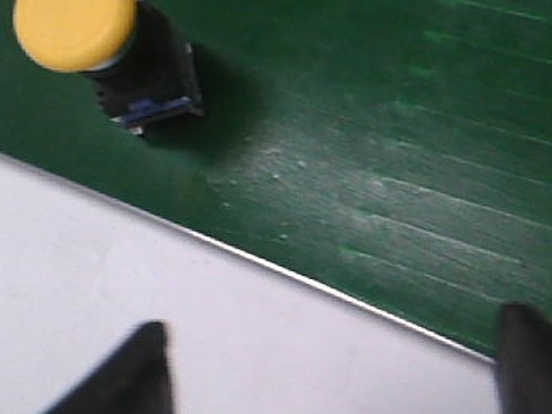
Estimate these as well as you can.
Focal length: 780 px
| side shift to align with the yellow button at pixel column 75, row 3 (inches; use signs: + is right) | -3.1 |
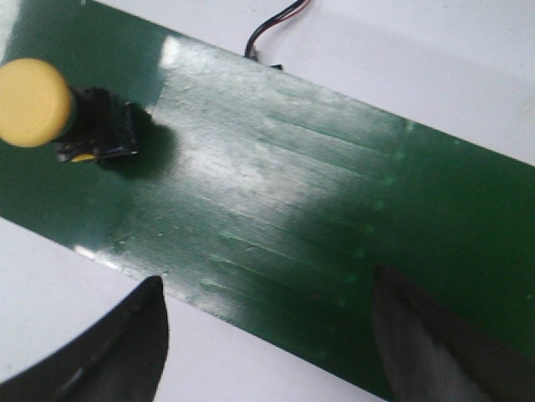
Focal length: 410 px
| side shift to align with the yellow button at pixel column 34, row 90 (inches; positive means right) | -4.0 |
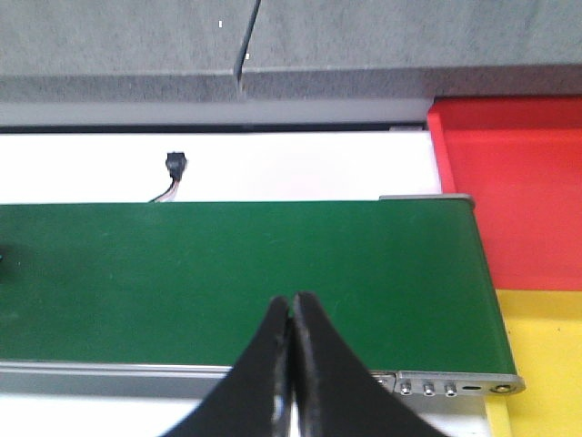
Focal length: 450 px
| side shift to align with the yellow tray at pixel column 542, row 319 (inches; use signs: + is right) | +8.1 |
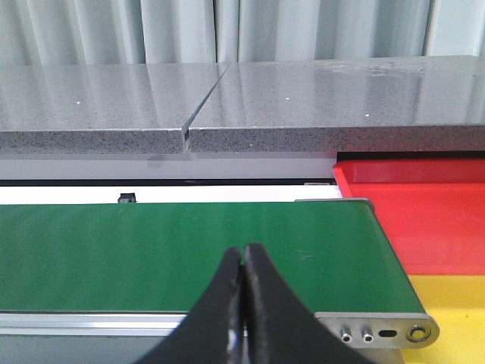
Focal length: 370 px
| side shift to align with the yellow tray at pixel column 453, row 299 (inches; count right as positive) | +7.3 |
